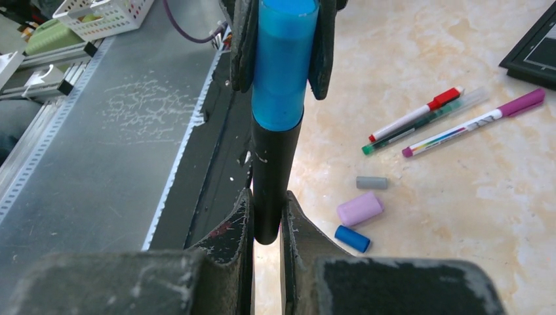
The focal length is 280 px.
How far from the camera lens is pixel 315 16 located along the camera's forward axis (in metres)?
0.068

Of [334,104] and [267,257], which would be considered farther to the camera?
[334,104]

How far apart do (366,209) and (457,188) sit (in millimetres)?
89

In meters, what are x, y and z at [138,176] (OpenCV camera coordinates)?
(-0.211, 0.025, 0.428)

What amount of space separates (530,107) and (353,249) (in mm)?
226

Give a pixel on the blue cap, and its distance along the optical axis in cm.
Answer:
[282,62], 7.3 cm

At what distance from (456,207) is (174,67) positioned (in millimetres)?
503

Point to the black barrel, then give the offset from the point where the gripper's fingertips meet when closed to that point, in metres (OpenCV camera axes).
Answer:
[271, 170], offset (0.001, -0.016, -0.045)

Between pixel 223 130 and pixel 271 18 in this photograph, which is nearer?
pixel 271 18

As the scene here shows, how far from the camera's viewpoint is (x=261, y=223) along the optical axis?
100mm

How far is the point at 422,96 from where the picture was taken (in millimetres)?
328

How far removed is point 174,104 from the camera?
47.9 cm

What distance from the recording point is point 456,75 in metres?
0.325

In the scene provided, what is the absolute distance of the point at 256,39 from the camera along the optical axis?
0.073 metres

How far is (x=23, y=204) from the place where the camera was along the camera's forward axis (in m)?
0.499

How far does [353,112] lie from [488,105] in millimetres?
140

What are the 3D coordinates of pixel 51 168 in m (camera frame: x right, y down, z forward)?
(-0.424, 0.016, 0.524)

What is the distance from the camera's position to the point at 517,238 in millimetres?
235
